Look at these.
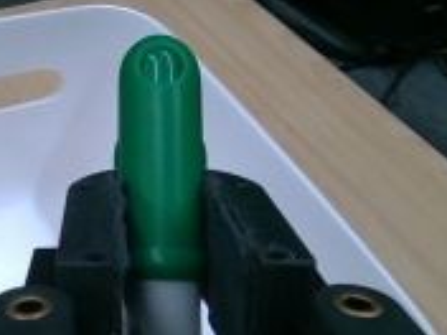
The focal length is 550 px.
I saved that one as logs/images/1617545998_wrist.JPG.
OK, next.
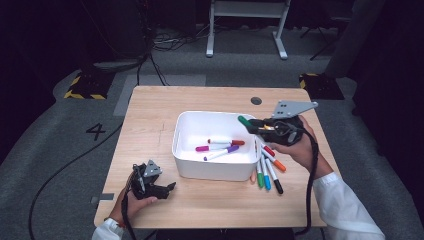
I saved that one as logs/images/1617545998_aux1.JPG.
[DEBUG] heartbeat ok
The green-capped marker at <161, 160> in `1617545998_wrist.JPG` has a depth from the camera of 10.3 cm.
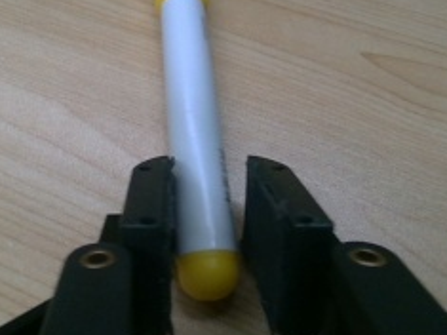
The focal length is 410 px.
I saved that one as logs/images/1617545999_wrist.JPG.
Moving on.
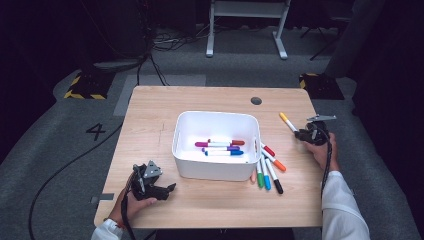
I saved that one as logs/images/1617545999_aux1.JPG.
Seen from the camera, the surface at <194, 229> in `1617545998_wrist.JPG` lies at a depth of 9.9 cm.
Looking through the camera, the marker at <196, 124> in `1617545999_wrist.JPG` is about 9.7 cm away.
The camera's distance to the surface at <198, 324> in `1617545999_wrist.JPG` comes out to 10.2 cm.
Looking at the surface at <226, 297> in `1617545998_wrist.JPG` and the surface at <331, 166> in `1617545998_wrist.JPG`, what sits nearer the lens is the surface at <226, 297> in `1617545998_wrist.JPG`.
